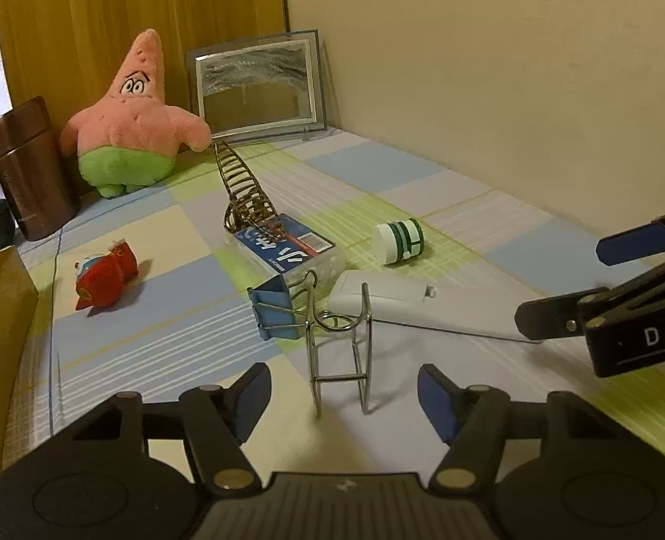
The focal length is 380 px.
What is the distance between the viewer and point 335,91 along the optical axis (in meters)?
0.57

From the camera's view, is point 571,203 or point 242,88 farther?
point 242,88

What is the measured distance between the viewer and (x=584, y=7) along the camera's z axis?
0.681 feet

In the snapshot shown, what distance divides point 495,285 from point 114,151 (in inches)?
18.65

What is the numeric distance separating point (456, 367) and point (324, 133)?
1.546 ft

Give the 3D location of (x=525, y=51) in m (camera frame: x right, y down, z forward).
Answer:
(0.181, -0.210, 0.282)

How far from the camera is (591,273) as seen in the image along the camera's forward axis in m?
0.26

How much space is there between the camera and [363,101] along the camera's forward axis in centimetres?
52.5

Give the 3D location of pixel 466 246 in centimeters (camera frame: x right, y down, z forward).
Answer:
(11.2, -2.0, 30.4)

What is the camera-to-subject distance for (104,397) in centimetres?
21.1

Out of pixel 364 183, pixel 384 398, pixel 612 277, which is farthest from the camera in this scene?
pixel 364 183

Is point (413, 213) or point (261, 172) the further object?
point (261, 172)

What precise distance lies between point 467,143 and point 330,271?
252 mm

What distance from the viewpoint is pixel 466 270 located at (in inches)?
10.95

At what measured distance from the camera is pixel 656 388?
163mm

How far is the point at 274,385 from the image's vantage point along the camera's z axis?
0.21m

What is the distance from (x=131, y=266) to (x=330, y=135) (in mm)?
378
